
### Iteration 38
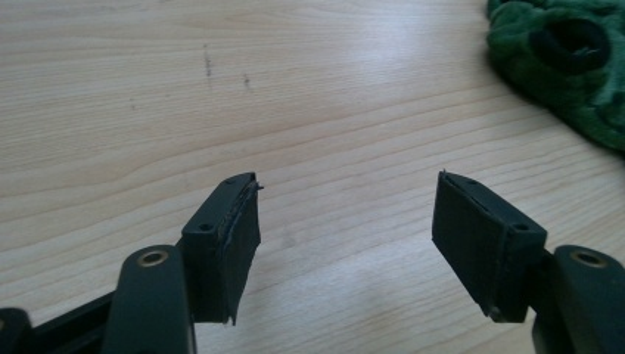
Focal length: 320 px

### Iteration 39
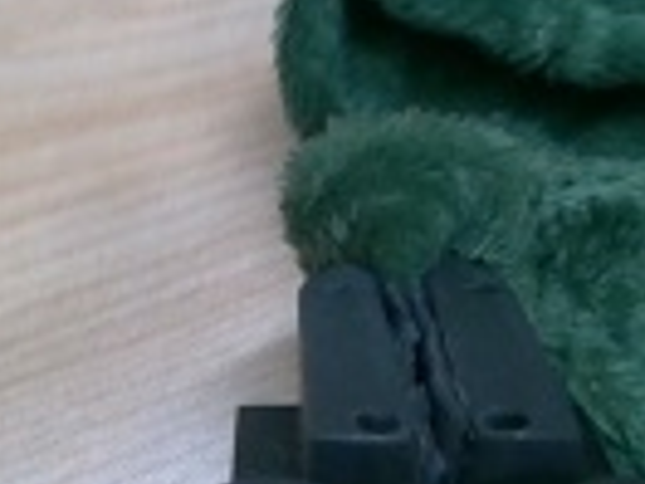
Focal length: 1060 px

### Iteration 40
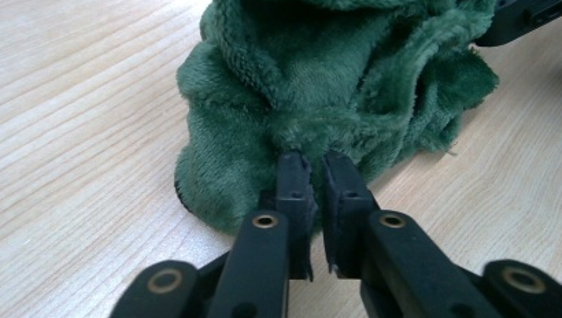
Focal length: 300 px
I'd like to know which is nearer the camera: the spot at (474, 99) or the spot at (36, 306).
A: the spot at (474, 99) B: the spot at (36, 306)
B
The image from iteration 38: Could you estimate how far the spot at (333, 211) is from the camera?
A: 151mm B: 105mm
A
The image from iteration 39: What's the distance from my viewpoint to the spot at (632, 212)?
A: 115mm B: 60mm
A
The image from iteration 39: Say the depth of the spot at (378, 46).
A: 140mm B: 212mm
A
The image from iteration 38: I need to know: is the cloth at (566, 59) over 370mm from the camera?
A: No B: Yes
A
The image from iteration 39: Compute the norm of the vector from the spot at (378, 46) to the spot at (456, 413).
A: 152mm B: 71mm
B
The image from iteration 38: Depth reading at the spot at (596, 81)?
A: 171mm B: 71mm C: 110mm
A
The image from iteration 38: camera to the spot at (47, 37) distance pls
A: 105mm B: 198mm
B
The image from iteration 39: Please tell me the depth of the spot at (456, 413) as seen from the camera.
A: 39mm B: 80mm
B
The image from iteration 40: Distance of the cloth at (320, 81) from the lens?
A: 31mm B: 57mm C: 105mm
C
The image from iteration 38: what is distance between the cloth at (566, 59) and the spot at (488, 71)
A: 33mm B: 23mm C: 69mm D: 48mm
D
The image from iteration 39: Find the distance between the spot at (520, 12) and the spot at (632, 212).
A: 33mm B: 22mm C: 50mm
A
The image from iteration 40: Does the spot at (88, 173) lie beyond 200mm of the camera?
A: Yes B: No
B
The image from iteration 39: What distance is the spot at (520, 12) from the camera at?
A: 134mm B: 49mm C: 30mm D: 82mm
A
